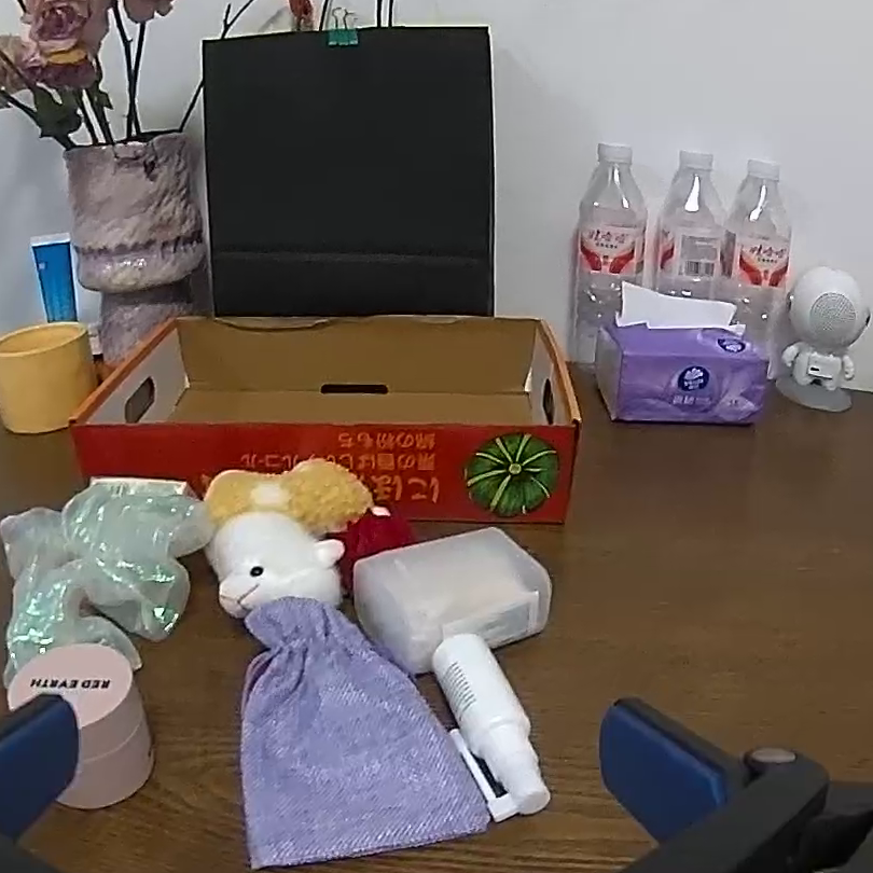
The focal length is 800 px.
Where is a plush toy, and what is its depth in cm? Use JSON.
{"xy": [326, 497], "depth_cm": 46.5}
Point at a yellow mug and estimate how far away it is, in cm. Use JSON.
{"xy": [38, 371], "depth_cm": 66.1}
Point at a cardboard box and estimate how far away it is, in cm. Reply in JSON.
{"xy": [188, 395], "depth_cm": 72.9}
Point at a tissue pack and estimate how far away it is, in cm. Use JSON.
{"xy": [654, 375], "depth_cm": 62.5}
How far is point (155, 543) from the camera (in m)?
0.419
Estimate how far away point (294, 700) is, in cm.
35.8
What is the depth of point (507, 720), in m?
0.329
